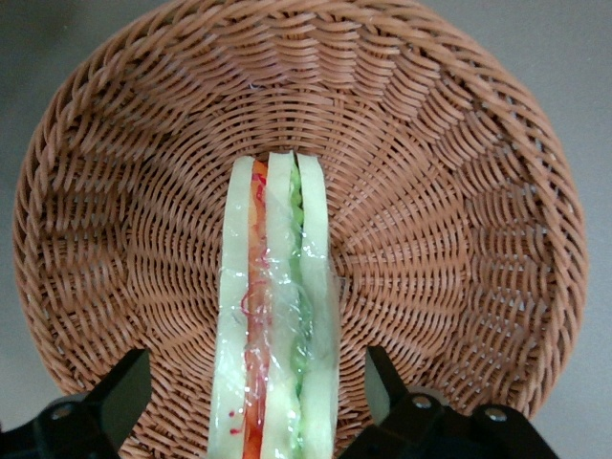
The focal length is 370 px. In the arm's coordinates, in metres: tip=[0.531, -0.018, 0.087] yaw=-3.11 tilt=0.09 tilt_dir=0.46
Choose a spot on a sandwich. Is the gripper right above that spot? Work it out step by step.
Sandwich: pixel (277, 316)
Going straight down, the gripper lands at: (281, 353)
Gap right in the picture ≈ 0.001 m
Gap up in the picture ≈ 0.022 m
Picture right, in the arm's axes = (cos(yaw), sin(yaw)) = (cos(-3.11), sin(-3.11)) = (-1.000, -0.032)
Picture up, in the arm's axes = (-sin(yaw), cos(yaw)) = (0.032, -1.000)
Move = gap right × picture right + gap up × picture up = 0.001 × (-1.000, -0.032) + 0.022 × (0.032, -1.000) = (0.000, -0.022) m
New position = tip + move = (0.531, -0.018) + (0.000, -0.022) = (0.531, -0.040) m
Length of the move = √(0.000² + (-0.022)²) = 0.022 m
Lined up (within 0.02 m)? 0.022 ≥ 0.02, so no
